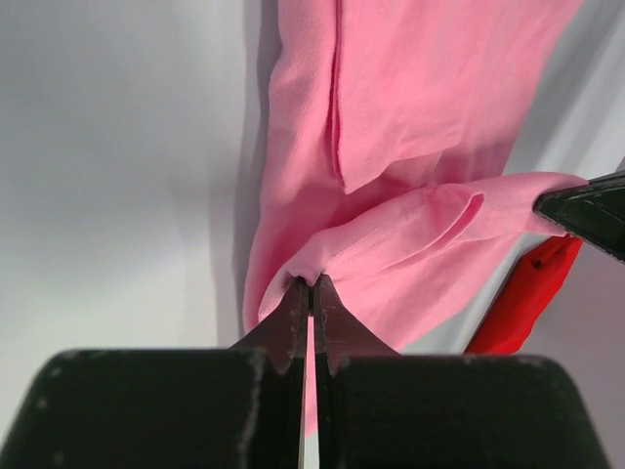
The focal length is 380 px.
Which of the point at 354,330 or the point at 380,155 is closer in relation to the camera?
the point at 354,330

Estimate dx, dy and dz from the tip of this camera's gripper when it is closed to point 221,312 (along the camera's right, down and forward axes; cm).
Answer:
(-4.0, 1.7, 2.1)

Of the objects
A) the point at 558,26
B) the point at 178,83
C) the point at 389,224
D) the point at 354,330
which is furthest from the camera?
the point at 558,26

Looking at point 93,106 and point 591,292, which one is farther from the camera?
point 591,292

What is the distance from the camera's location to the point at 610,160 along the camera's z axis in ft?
1.646

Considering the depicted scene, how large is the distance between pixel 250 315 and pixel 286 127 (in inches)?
3.53

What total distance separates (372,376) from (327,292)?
0.087 metres

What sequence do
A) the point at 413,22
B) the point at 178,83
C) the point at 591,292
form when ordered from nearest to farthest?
the point at 178,83 → the point at 413,22 → the point at 591,292

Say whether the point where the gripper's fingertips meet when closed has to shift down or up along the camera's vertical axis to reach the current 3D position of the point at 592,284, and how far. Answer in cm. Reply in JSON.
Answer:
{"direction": "down", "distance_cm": 7.0}

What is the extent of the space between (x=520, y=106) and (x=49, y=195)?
10.58 inches

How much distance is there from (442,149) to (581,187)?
0.096m

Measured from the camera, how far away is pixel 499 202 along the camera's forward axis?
0.801 feet

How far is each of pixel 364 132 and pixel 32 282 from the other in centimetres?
12.9

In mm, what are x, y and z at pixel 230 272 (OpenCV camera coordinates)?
(-36, 16, 162)

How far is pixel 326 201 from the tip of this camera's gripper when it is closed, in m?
0.043

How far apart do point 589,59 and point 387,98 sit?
9.45 inches

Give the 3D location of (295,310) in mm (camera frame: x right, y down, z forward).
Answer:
(-6, 21, 104)

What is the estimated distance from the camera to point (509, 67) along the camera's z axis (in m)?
0.225

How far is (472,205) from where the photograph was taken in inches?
8.94

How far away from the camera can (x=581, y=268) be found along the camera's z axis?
0.653 meters

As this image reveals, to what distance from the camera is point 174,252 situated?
0.451 feet

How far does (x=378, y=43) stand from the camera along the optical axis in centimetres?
14.3

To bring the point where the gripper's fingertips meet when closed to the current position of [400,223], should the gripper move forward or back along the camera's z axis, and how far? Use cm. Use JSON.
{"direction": "forward", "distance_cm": 4.8}

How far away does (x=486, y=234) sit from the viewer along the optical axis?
9.96 inches

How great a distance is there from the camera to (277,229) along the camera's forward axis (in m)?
0.164

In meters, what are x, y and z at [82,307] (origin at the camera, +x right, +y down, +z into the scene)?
(-0.078, 0.024, 0.126)

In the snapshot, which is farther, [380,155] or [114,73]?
[380,155]
